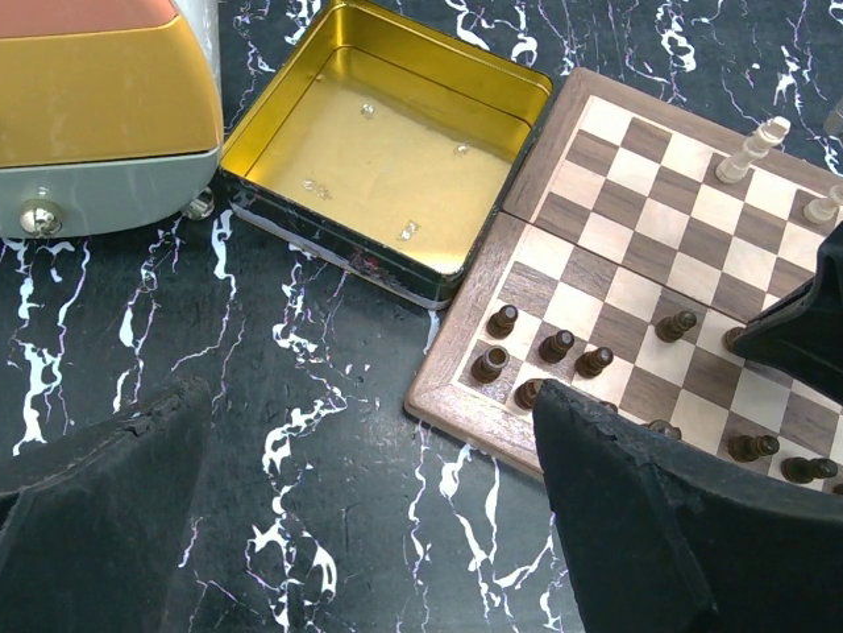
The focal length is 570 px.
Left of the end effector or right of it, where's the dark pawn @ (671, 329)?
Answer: right
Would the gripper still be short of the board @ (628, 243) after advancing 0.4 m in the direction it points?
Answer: no
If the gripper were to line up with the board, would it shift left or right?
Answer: right
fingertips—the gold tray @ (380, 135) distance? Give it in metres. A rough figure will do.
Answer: about 0.31 m
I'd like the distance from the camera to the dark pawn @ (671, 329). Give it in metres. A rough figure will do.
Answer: about 0.34 m
